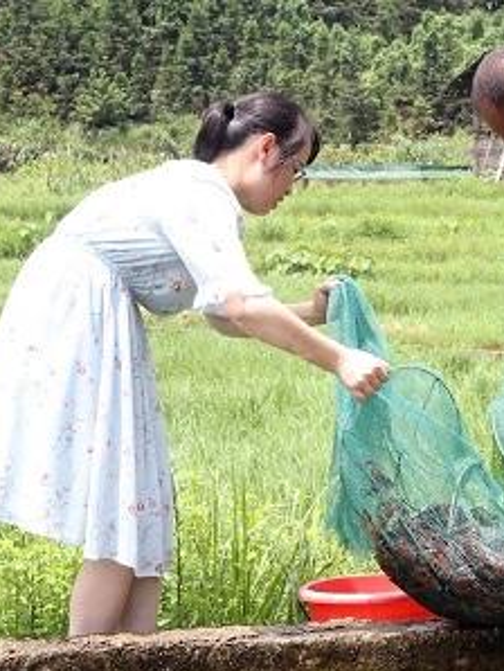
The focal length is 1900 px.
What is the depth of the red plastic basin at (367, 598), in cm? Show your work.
Edge pixels: (306, 613), (435, 615)
Physical size ≈ 30.3 cm
Size in the image = √((435 - 306)² + (615 - 613)²) = 129 px
Depth = focal length × physical size / size in the image = 1900 × 30.3 / 129 = 446.3 cm
